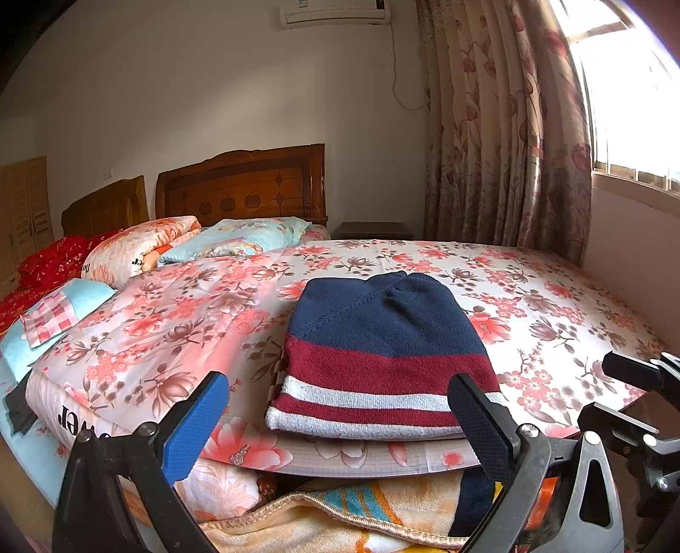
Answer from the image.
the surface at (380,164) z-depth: 1.742 m
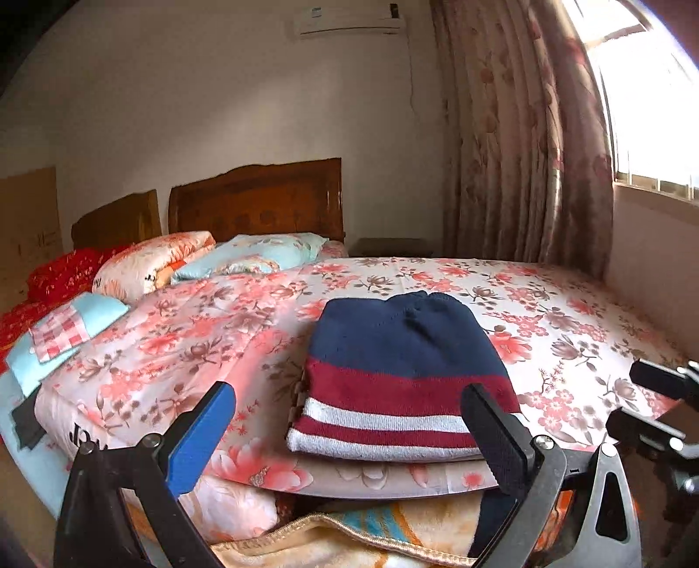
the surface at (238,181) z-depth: 1.706 m
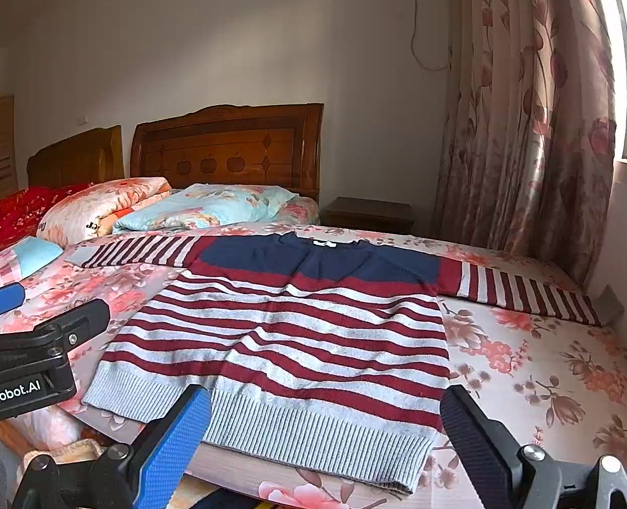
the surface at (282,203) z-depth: 1.677 m
